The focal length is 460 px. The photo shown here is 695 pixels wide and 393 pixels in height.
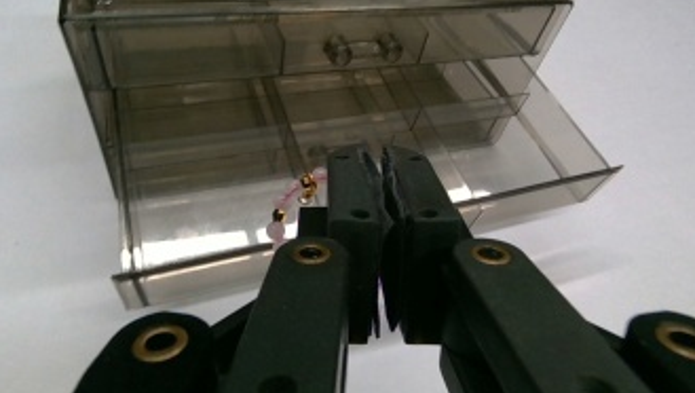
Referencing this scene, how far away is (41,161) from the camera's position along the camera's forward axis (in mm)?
246

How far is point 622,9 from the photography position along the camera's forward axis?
476mm

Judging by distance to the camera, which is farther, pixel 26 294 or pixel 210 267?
pixel 26 294

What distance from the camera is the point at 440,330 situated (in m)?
0.087

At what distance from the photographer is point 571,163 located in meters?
0.243

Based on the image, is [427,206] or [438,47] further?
[438,47]

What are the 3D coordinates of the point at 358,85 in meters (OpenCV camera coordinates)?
(0.007, -0.076, 0.313)

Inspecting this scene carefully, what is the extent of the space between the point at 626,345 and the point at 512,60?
0.769 feet

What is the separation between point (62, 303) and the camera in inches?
7.95

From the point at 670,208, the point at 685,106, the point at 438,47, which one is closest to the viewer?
the point at 438,47

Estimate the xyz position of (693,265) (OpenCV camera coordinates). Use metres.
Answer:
(0.203, 0.040, 0.271)

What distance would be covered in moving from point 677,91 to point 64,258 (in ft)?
1.521

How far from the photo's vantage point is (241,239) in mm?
234

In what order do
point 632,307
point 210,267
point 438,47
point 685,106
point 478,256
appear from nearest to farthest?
1. point 478,256
2. point 210,267
3. point 438,47
4. point 632,307
5. point 685,106

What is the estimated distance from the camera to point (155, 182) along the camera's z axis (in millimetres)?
245

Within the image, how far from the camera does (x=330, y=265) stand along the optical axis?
73mm

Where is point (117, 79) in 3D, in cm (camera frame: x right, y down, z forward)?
(-9.3, -4.8, 18.2)

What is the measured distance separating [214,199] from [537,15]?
19.5 cm

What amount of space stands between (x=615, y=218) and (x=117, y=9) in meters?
0.291

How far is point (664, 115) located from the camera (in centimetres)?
36.2

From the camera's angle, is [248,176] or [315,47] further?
[248,176]

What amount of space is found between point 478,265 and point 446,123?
19.9cm

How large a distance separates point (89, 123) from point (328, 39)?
16.2 centimetres
